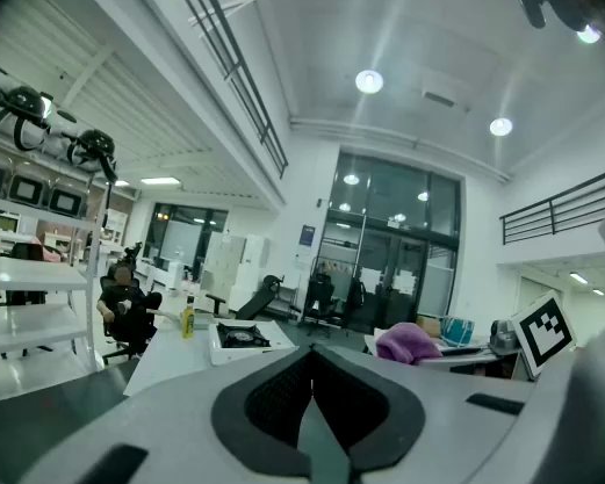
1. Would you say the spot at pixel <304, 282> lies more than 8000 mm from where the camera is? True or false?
False
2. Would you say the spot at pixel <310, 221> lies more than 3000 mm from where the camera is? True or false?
True
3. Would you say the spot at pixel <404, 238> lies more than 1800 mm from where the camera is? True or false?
True
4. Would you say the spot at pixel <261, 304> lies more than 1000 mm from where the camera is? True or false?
True
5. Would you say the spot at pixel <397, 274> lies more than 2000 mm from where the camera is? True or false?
True
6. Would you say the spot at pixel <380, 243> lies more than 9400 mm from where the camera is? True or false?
False
